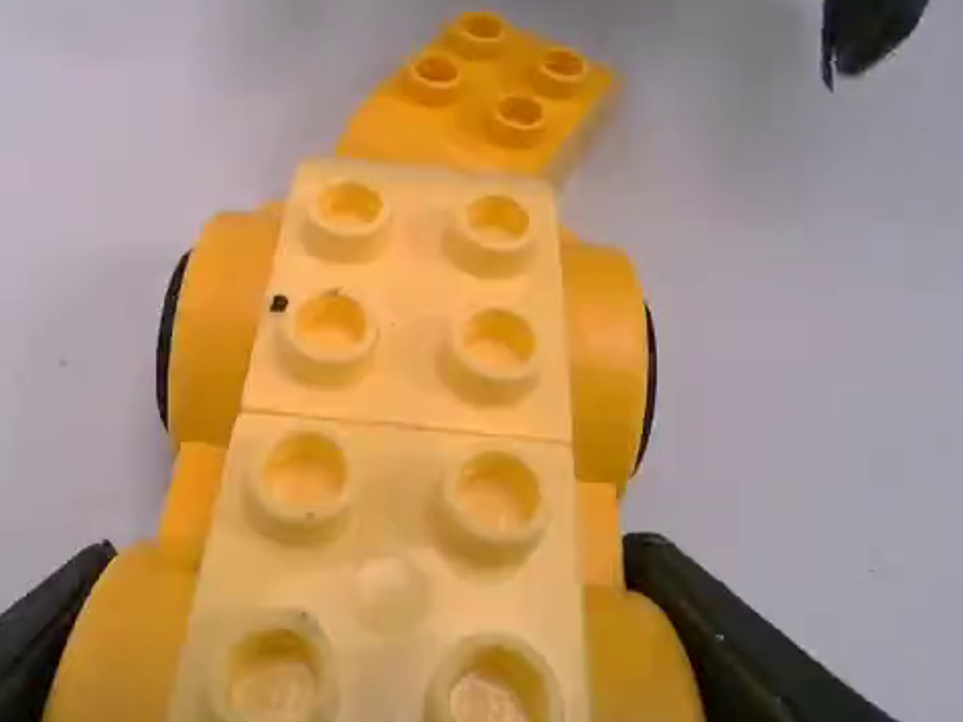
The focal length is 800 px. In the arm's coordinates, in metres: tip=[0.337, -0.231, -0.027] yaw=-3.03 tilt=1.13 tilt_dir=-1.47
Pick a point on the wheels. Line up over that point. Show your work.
Wheels: pixel (605, 339)
Spot straight below the gripper: (372, 583)
Error right in the picture ≈ 0.025 m
Error up in the picture ≈ 0.019 m
Picture right, in the arm's axes = (cos(yaw), sin(yaw)) = (cos(-3.03), sin(-3.03)) = (-0.994, -0.111)
Picture up, in the arm's axes = (-sin(yaw), cos(yaw)) = (0.111, -0.994)
Move = error right × picture right + error up × picture up = 0.025 × (-0.994, -0.111) + 0.019 × (0.111, -0.994) = (-0.023, -0.022) m
New position = tip + move = (0.337, -0.231) + (-0.023, -0.022) = (0.314, -0.253) m
Length of the move = √((-0.023)² + (-0.022)²) = 0.032 m
Lined up already (within 0.02 m)? 0.032 ≥ 0.02, so no
